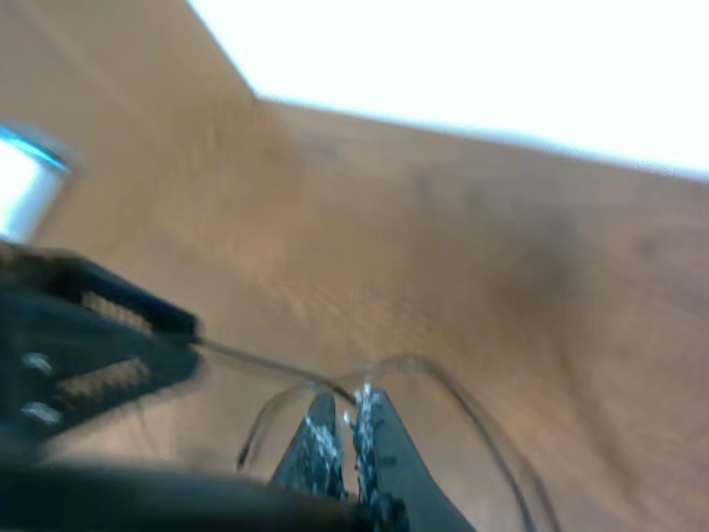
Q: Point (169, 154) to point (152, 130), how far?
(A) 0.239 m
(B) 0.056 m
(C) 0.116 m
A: (B)
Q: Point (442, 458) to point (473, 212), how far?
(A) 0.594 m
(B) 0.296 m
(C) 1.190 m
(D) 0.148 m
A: (B)
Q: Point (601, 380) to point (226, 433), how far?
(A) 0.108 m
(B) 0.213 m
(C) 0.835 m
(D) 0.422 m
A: (D)
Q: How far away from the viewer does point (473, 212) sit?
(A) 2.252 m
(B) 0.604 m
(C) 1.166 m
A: (B)
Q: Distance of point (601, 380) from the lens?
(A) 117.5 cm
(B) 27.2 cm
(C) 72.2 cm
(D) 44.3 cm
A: (D)
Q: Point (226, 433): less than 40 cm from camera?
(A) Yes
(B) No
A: (B)
